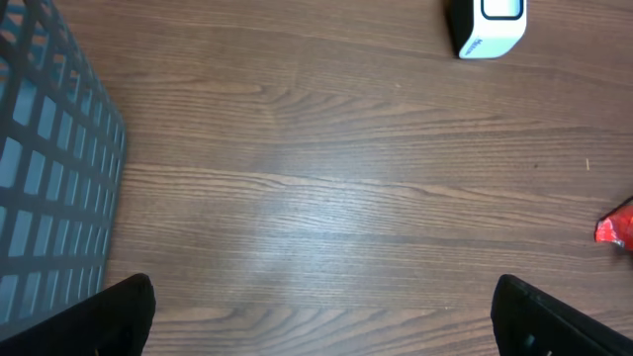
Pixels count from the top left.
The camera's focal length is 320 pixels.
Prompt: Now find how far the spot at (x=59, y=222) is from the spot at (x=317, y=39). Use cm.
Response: Looks like 38.2 centimeters.

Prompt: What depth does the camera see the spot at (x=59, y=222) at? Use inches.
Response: About 9.3 inches.

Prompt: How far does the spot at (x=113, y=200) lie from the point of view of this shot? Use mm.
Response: Around 352 millimeters.

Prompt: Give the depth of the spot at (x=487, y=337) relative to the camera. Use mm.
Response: Somewhere near 411 millimeters.

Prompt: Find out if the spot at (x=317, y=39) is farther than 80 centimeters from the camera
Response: no

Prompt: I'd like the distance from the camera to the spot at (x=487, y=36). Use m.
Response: It's roughly 0.458 meters from the lens.

